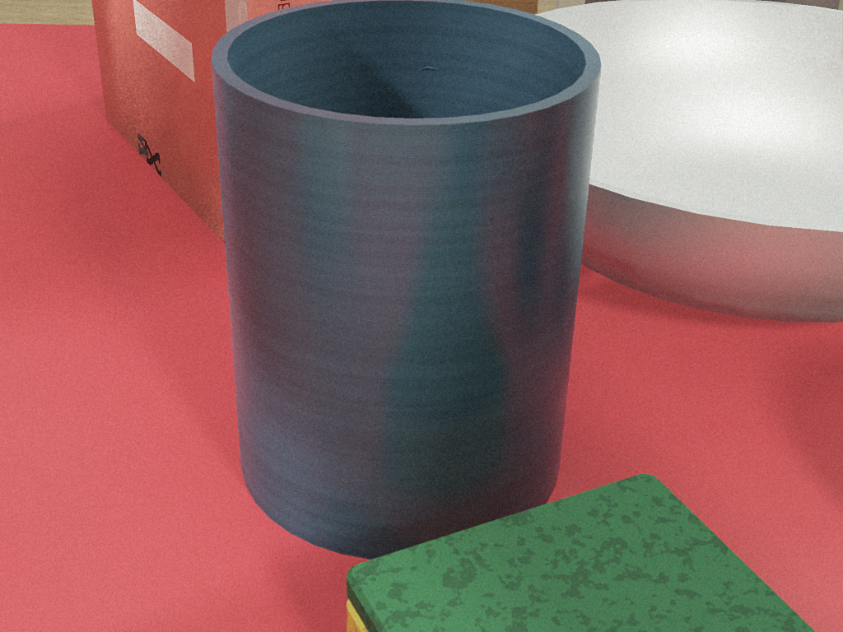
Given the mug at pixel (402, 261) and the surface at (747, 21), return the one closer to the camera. The mug at pixel (402, 261)
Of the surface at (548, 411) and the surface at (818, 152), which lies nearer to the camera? The surface at (548, 411)
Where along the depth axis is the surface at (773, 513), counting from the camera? 271 mm
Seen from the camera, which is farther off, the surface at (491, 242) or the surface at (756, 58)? The surface at (756, 58)
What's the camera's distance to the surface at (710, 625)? 204 mm
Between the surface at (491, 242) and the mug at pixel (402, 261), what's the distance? 17 mm
